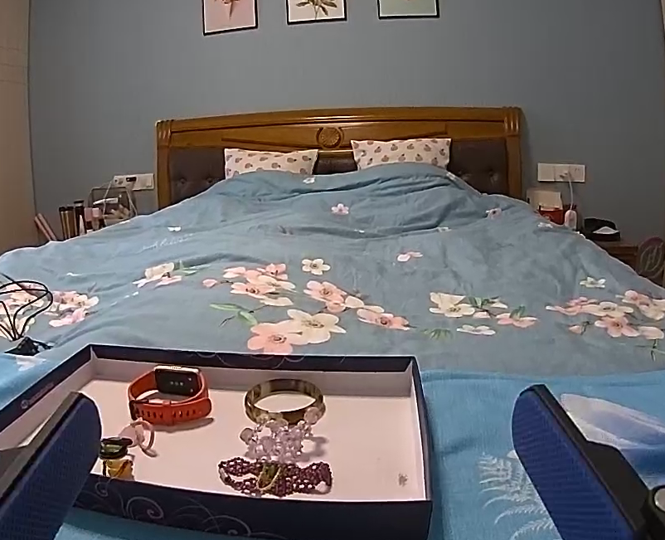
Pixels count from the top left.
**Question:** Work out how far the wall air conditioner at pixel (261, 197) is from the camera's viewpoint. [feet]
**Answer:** No wall air conditioner visible.

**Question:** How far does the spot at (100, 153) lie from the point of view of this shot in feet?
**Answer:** Approx. 8.5 feet.

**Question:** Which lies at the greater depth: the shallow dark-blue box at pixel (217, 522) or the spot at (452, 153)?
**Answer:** The spot at (452, 153).

